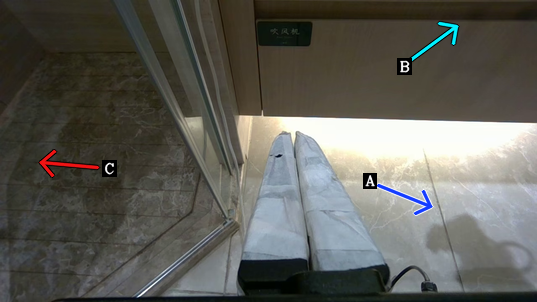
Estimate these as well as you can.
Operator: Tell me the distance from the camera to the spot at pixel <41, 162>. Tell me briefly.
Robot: Around 845mm.
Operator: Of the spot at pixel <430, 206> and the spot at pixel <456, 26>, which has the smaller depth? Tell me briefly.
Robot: Looks like the spot at pixel <456, 26>.
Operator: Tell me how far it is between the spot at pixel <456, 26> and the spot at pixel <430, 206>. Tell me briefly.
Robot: About 500mm apart.
